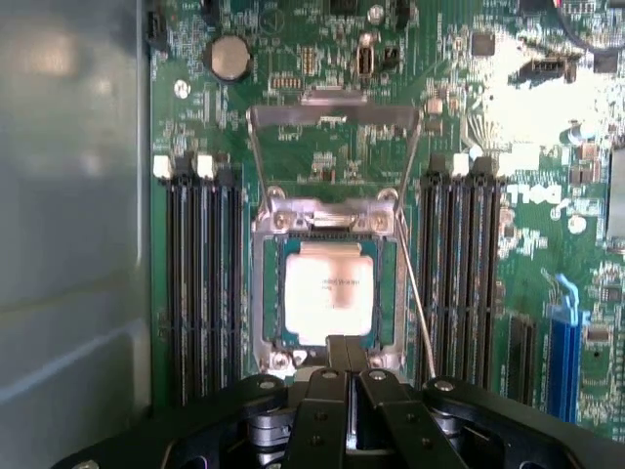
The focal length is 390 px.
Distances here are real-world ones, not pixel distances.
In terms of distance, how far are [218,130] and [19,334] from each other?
119mm

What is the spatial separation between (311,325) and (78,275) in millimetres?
101

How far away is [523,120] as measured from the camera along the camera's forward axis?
0.183m

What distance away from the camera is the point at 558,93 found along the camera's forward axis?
182 mm

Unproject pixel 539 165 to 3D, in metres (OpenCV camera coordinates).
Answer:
(0.110, -0.036, 0.184)

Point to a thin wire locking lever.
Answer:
[417, 295]

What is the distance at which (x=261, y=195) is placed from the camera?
190 mm

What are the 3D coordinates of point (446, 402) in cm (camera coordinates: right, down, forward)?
(3.4, 4.2, 9.7)

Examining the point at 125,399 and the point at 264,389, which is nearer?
the point at 264,389

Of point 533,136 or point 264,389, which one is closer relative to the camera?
point 264,389

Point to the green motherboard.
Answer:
[508, 245]

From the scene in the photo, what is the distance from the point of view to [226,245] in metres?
0.190

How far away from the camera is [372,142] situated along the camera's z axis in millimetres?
187

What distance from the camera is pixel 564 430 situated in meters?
0.082

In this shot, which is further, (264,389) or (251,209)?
(251,209)

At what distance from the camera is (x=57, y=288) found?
13.0 centimetres

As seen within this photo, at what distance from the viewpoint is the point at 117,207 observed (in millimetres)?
168

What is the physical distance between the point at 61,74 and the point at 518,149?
0.193 metres

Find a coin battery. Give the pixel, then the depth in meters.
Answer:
(229, 58), 0.182 meters

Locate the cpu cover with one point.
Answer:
[332,114]

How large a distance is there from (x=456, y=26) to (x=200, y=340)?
198 mm
